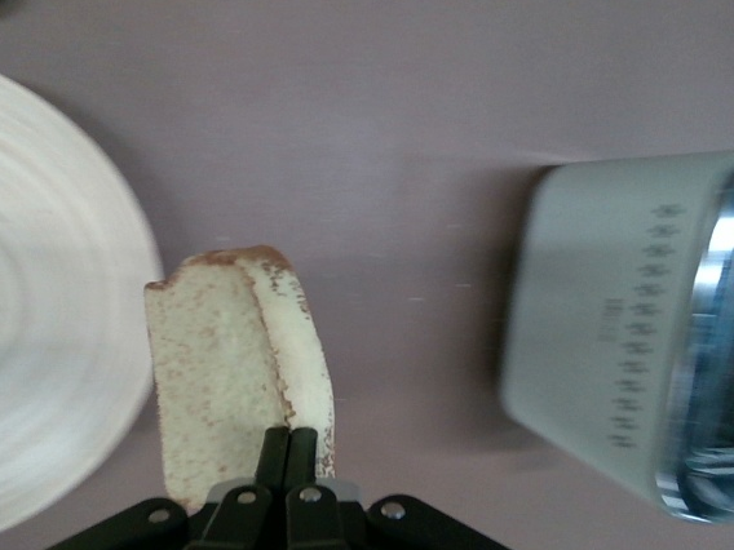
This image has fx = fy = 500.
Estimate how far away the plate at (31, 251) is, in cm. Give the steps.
Actual span: about 27.2 cm
Opposite edges: (34, 94), (34, 514)
Apparent span = 514 - 94 = 420 px
Distance from the camera = focal length * actual span / apparent span = 500 * 27.2 / 420 = 32.4 cm
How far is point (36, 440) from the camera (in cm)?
33.6
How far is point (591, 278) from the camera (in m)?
0.372
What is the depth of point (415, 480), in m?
0.458
